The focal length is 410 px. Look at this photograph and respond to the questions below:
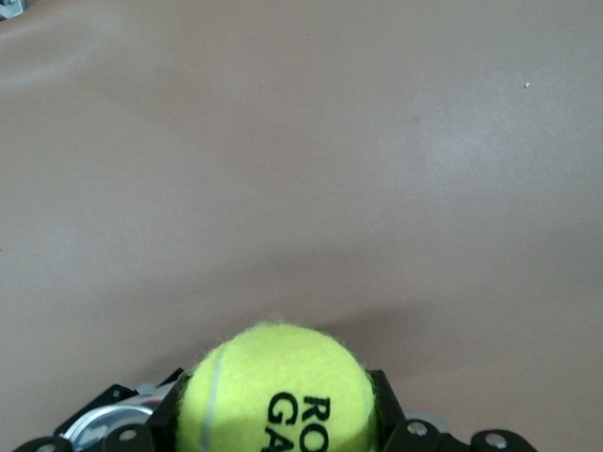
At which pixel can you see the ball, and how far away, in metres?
(275, 411), 0.113 metres

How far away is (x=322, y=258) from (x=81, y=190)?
0.30m

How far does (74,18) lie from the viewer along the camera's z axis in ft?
1.57

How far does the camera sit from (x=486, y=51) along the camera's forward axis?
0.41m

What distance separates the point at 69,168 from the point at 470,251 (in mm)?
467

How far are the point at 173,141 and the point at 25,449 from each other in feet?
1.32

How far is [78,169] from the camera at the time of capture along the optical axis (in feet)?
1.60

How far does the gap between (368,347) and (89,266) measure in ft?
1.12

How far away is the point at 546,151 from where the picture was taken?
405 mm

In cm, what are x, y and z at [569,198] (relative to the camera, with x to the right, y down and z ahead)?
(27.1, -2.8, 40.3)

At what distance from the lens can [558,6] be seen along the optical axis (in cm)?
39.7

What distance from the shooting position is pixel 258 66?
0.45 meters

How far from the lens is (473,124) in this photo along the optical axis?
1.360 ft

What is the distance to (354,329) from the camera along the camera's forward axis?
0.44m

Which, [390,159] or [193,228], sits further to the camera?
[193,228]

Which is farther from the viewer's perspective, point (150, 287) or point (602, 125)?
point (150, 287)

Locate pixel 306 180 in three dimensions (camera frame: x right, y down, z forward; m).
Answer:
(0.005, -0.049, 0.445)
